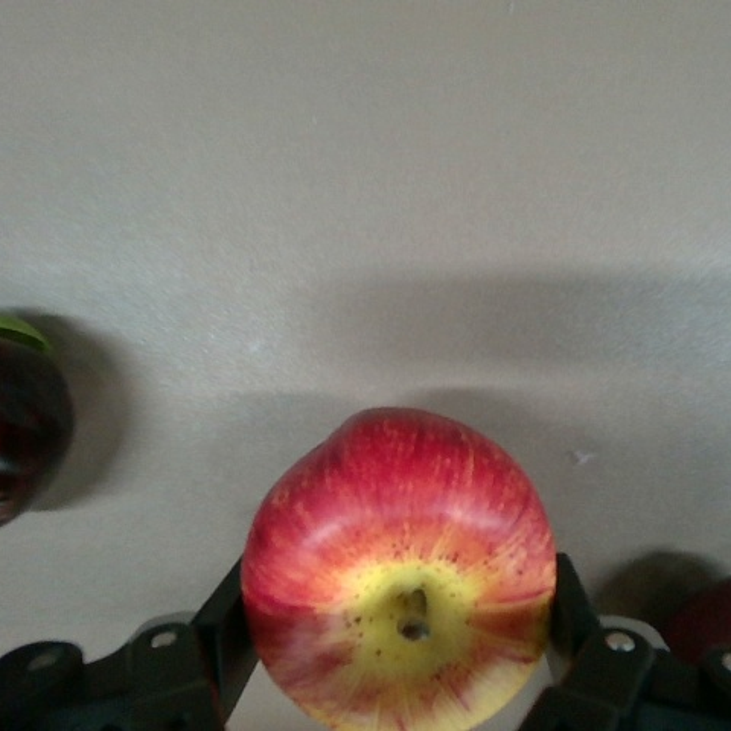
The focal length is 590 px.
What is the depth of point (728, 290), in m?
0.20
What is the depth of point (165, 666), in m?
0.10
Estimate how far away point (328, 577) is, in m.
0.12
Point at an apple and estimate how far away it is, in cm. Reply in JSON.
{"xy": [399, 559], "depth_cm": 11.9}
